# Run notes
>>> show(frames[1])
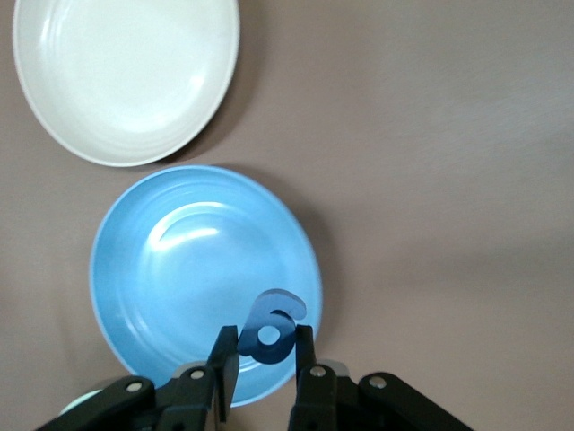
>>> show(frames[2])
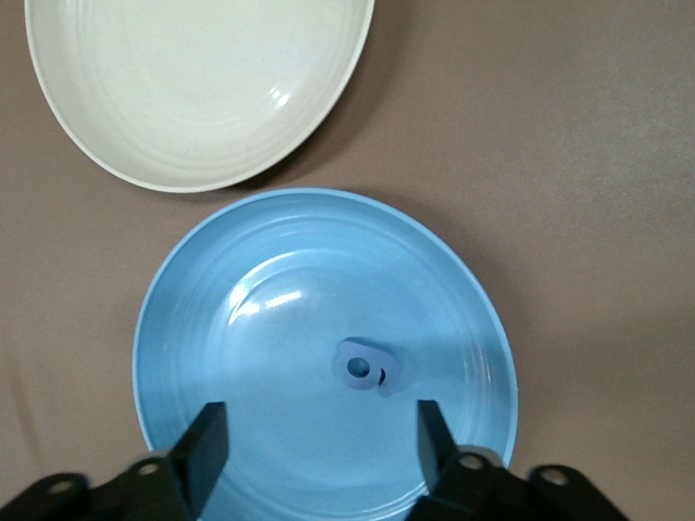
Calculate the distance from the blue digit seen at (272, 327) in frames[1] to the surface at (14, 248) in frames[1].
The blue digit seen at (272, 327) in frames[1] and the surface at (14, 248) in frames[1] sit about 0.331 meters from each other.
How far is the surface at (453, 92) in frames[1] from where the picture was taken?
The estimated depth of the surface at (453, 92) in frames[1] from the camera is 0.245 meters.
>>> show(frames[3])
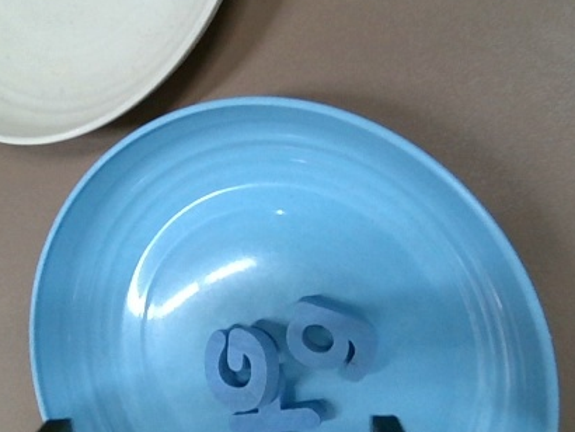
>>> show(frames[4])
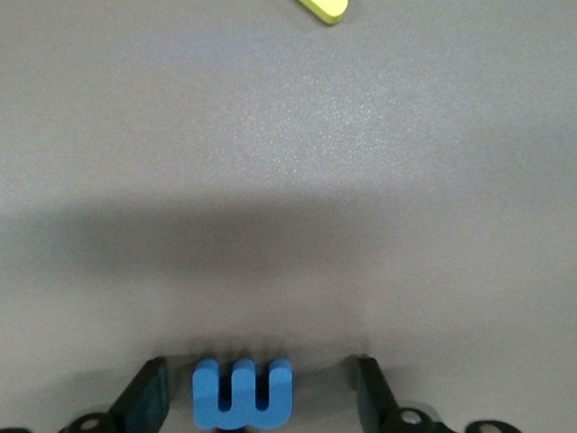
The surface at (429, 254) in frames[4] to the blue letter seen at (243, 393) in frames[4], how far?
The distance of the surface at (429, 254) in frames[4] from the blue letter seen at (243, 393) in frames[4] is about 0.084 meters.
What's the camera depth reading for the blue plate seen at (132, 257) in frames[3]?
The camera sees the blue plate seen at (132, 257) in frames[3] at a depth of 0.224 meters.
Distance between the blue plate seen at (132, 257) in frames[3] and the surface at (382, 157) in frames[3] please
Between the blue plate seen at (132, 257) in frames[3] and the surface at (382, 157) in frames[3], the distance is 0.112 meters.
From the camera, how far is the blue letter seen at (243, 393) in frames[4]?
The blue letter seen at (243, 393) in frames[4] appears at a camera distance of 0.140 meters.
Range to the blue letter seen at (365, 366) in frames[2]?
Along the camera's viewing axis, the blue letter seen at (365, 366) in frames[2] is 0.211 meters out.
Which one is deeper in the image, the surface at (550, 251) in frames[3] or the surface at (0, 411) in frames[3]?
Of the surface at (0, 411) in frames[3] and the surface at (550, 251) in frames[3], the one with the larger depth is the surface at (0, 411) in frames[3].
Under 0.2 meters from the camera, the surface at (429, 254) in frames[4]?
Yes
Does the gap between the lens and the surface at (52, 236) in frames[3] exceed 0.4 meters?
No
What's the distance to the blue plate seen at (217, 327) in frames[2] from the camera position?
Measured from the camera, the blue plate seen at (217, 327) in frames[2] is 0.237 meters away.
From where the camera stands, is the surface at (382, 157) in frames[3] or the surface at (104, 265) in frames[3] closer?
Between the surface at (104, 265) in frames[3] and the surface at (382, 157) in frames[3], the nearer to the camera turns out to be the surface at (382, 157) in frames[3].
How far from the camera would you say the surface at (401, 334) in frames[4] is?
The surface at (401, 334) in frames[4] sits 0.147 meters from the camera.
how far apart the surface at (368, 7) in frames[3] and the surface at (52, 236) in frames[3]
The real-world distance between the surface at (368, 7) in frames[3] and the surface at (52, 236) in frames[3] is approximately 0.149 meters.
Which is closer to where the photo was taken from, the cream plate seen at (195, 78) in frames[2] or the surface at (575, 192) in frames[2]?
Of the cream plate seen at (195, 78) in frames[2] and the surface at (575, 192) in frames[2], the one in front from the camera's view is the surface at (575, 192) in frames[2].
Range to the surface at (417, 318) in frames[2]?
The camera is separated from the surface at (417, 318) in frames[2] by 0.208 meters.
